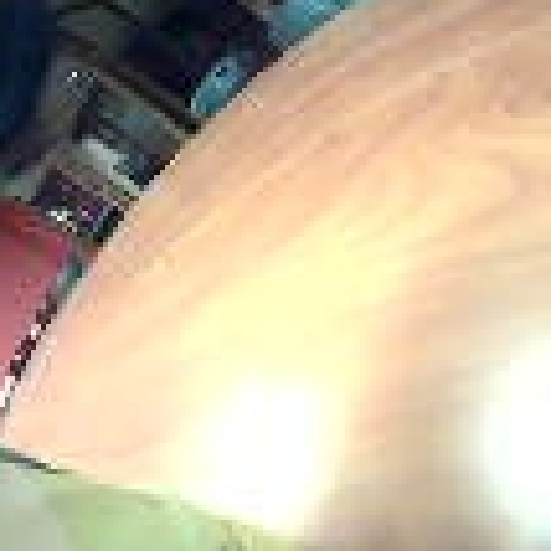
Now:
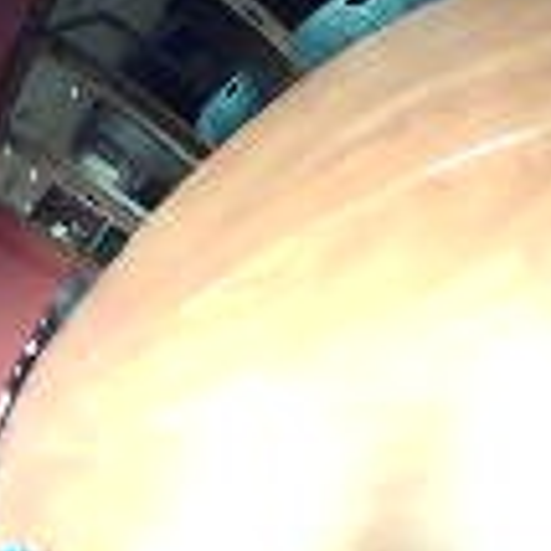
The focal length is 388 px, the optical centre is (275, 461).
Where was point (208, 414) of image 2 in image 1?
[132, 366]
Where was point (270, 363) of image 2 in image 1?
[176, 314]
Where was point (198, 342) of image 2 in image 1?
[141, 306]
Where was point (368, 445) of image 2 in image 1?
[212, 368]
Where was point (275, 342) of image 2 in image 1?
[184, 295]
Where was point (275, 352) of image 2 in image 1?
[182, 304]
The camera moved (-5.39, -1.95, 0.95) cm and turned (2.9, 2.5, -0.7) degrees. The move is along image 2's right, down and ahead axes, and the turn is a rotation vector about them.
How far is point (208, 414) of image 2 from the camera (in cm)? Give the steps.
In image 1: (132, 366)
Lens distortion: too large to triangulate
Depth by eye ≈ 19.4 cm
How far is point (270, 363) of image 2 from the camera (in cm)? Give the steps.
In image 1: (176, 314)
Lens distortion: too large to triangulate
Depth by eye ≈ 17.5 cm
